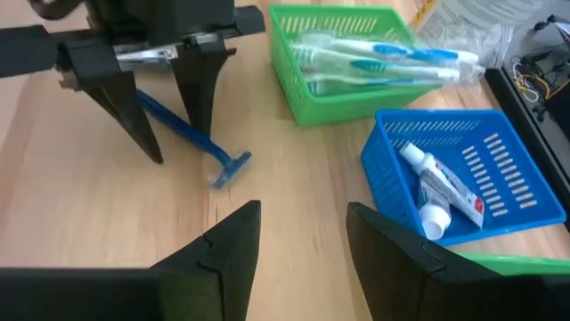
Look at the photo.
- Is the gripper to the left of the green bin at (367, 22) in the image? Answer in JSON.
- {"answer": true}
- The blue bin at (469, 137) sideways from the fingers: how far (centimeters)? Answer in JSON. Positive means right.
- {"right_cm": 18.7}
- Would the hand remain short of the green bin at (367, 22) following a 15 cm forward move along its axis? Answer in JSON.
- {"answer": true}
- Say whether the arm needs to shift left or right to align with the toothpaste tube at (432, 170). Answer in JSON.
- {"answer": "right"}
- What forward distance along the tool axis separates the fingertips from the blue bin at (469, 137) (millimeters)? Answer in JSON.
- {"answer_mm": 198}
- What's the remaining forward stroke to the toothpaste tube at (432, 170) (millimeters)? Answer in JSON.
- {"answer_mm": 156}
